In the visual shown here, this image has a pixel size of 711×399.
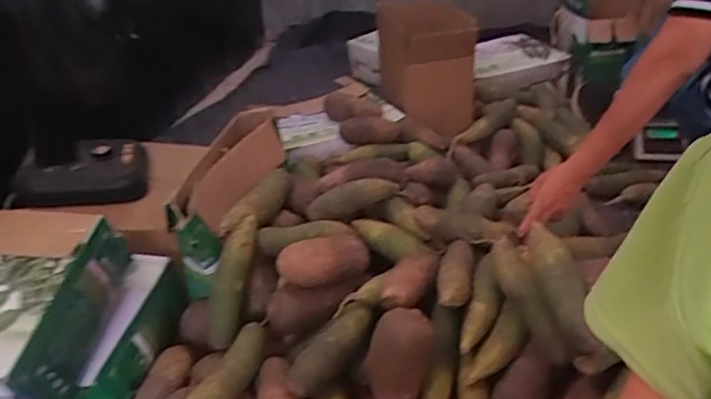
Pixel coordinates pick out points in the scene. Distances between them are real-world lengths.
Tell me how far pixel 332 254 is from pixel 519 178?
0.630 metres

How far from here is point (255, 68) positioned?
2.333 metres

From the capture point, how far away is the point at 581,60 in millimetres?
1894

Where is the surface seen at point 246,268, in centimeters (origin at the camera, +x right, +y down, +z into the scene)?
(-18.5, 11.7, 96.2)

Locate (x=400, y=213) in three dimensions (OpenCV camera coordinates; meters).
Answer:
(0.089, 0.028, 1.128)

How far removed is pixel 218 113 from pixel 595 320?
1.878 meters

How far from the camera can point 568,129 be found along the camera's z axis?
62.36 inches

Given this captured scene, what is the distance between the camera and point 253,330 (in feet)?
2.945

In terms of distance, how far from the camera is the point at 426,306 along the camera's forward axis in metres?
0.884

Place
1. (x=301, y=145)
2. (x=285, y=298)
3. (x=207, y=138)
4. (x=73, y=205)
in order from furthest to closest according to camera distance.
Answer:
1. (x=207, y=138)
2. (x=301, y=145)
3. (x=73, y=205)
4. (x=285, y=298)

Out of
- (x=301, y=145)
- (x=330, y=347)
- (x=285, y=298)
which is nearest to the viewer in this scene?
(x=330, y=347)

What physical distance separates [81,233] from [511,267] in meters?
0.640

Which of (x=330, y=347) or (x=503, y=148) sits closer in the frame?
(x=330, y=347)

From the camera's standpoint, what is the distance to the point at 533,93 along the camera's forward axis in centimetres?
176.0

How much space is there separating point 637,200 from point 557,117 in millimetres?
384

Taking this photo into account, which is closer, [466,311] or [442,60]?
[466,311]

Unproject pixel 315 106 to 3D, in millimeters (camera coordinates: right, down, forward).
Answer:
(-112, -258, 1569)

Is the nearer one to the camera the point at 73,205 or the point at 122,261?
the point at 122,261

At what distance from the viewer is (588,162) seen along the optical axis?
98.0 cm

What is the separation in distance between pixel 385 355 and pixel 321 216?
331mm

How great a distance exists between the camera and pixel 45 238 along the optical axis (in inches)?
32.23

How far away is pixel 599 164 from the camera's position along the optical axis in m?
0.989

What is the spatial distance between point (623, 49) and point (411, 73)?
30.58 inches
